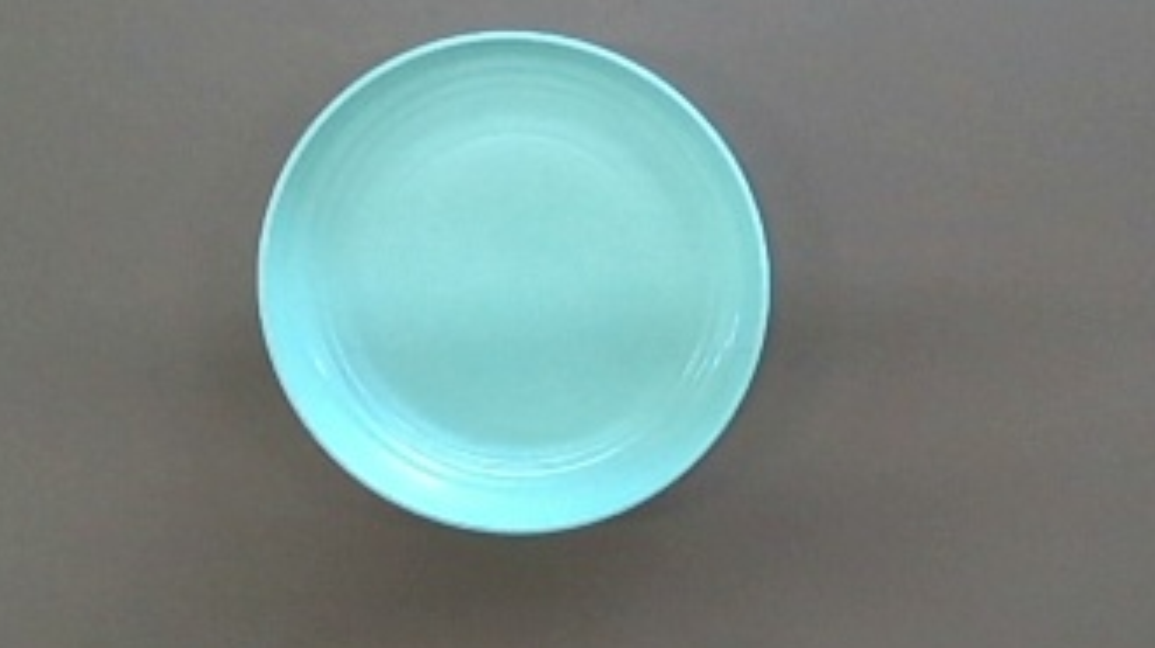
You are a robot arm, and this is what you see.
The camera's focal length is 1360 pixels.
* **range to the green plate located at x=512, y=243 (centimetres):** 54.0
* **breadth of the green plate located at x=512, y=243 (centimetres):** 19.6
